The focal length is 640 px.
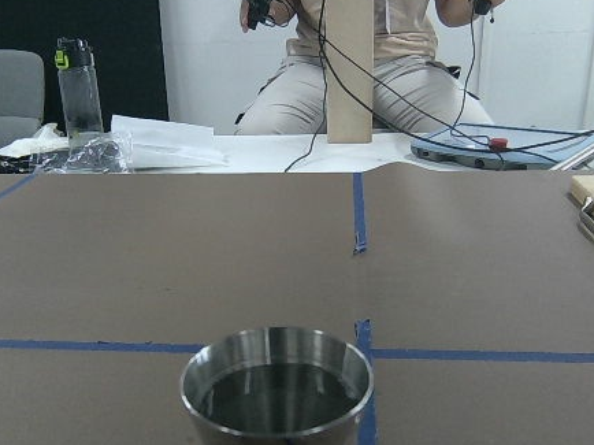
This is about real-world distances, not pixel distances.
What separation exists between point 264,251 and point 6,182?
0.400 metres

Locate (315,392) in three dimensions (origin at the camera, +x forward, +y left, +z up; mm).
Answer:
(170, -5, -46)

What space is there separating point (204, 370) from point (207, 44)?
2550 mm

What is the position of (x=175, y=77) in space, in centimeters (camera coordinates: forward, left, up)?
(262.4, 49.8, 59.5)

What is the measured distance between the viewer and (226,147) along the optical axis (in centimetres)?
134.9

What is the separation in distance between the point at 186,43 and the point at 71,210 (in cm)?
206.5

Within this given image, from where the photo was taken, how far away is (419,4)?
65.84 inches

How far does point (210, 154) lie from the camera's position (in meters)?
1.226

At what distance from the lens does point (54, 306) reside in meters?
0.449

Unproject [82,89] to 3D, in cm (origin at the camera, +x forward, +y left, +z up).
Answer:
(119.0, 40.1, 24.9)

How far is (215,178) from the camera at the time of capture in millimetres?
745

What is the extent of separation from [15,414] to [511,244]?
1.300ft

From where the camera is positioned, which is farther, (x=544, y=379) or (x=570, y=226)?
(x=570, y=226)

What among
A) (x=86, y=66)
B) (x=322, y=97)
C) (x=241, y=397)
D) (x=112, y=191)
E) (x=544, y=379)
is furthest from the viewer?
(x=322, y=97)

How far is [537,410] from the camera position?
327mm

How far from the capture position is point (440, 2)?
5.500ft

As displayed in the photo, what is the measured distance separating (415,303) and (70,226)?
13.62 inches

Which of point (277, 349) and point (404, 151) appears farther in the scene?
point (404, 151)

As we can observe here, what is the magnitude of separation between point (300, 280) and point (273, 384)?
30.8cm

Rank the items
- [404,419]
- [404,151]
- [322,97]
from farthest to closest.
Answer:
1. [322,97]
2. [404,151]
3. [404,419]

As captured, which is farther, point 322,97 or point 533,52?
point 533,52

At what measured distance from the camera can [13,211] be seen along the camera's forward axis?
65.1 centimetres

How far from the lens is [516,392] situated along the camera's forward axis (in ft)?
1.119
